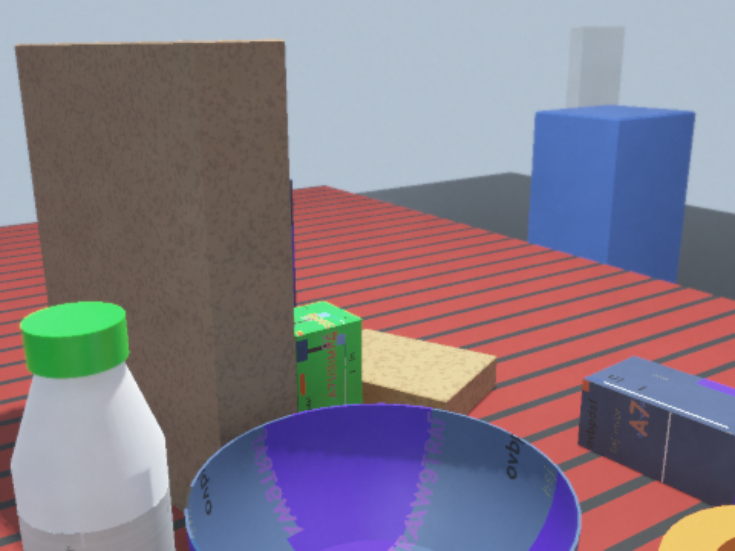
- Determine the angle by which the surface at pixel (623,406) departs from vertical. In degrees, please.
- 0 deg
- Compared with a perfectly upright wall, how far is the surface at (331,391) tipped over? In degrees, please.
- 0 deg
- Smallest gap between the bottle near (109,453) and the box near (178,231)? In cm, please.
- 7 cm
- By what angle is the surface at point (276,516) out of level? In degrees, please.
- 55 deg
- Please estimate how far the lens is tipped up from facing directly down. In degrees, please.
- 73 deg
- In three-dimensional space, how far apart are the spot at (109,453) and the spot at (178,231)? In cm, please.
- 13 cm
